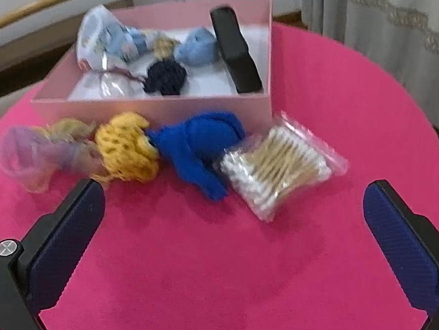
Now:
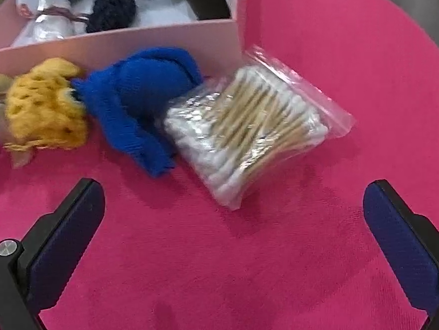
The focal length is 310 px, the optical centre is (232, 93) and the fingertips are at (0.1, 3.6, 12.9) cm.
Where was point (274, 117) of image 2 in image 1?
[296, 162]
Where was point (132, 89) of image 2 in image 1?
[199, 141]
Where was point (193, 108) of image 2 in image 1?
[240, 154]
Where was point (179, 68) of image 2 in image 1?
[230, 127]
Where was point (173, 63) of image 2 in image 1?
[225, 123]
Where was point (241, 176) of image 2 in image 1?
[275, 200]
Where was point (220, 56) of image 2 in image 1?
[257, 120]
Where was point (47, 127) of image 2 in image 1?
[133, 165]
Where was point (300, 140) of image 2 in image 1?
[313, 177]
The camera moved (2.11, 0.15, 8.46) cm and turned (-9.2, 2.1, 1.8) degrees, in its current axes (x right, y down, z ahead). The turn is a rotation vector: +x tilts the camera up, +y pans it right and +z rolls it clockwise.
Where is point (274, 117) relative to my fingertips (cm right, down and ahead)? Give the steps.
In image 1: (296, 162)
Lens distortion: too large to triangulate
Estimated depth: about 16.7 cm
Right of the camera = (x - centre x) * depth / focal length = (274 - 232) * 16.7 / 310 = 2.3 cm
Down from the camera = (y - centre y) * depth / focal length = (117 - 93) * 16.7 / 310 = 1.3 cm
Offset = (right, down, depth) - fingertips = (2.3, 1.3, 16.7) - (0.1, 3.6, 12.9) = (2.2, -2.3, 3.8) cm
If I closed now, would that point be between the fingertips? no
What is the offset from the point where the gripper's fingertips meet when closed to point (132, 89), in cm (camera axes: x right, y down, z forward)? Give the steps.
In image 1: (199, 141)
Lens distortion: small
With the camera's turn undone = (199, 141) rotated by (9.2, -2.1, -1.8) degrees = (189, 92)
Parallax in x = 189 - 132 = 57 px
Pixels from centre = 189 - 232 = -43 px
Depth = (focal length * move right - pixels from centre * move ahead) / parallax = (310 * 2.11 - (-43) * 8.46) / 57 = (654.1 - (-363.78)) / 57 = 1017.88 / 57 = 17.9 cm
Right of the camera: about -6.0 cm
Down from the camera: about -0.2 cm
Offset = (right, down, depth) - fingertips = (-6.0, -0.2, 17.9) - (0.1, 3.6, 12.9) = (-6.1, -3.8, 5.0) cm
If I closed now, would that point be between the fingertips? no
